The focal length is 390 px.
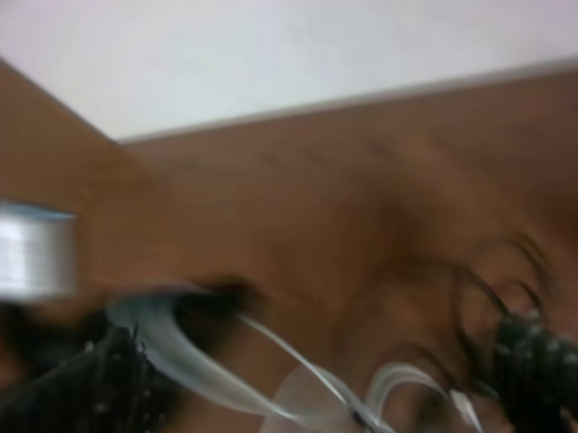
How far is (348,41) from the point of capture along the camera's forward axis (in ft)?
1.77

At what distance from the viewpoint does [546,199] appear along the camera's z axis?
0.41 meters

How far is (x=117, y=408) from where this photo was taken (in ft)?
0.28

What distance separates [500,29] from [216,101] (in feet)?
1.59

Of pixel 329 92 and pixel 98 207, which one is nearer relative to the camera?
pixel 329 92

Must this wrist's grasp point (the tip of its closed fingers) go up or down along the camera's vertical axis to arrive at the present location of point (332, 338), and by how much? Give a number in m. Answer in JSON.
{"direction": "down", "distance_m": 0.112}

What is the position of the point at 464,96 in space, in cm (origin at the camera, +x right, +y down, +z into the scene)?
(24.7, -16.9, 53.5)

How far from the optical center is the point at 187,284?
643 mm

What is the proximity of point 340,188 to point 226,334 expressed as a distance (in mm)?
381

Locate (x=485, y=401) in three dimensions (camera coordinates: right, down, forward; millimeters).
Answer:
(185, 174, 357)

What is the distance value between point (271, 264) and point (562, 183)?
14.88 inches

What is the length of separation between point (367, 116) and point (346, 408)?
420 millimetres

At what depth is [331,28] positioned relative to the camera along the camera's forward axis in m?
0.53

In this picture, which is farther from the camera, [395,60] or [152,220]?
[152,220]

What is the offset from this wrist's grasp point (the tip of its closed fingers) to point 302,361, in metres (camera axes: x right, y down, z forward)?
(0.013, 0.141, 0.378)

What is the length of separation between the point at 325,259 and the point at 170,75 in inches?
17.71

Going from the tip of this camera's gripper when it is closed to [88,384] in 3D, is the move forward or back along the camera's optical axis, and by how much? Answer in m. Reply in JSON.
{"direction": "back", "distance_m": 0.021}

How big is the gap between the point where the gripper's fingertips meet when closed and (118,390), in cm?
4.2

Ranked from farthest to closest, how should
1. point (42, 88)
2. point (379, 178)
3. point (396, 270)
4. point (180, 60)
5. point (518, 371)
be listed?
point (42, 88) > point (180, 60) > point (379, 178) > point (396, 270) > point (518, 371)

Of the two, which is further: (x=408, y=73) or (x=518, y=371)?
(x=408, y=73)

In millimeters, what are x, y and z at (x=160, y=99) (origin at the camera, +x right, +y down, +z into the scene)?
(-253, -233, 784)

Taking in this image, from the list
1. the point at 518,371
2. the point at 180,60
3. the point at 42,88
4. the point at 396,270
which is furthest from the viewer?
the point at 42,88

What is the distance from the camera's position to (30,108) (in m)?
0.86

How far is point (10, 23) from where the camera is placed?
71.9 centimetres

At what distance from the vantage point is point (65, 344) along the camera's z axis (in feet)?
0.64

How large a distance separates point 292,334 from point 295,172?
26.3cm

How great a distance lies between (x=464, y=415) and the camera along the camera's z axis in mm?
361
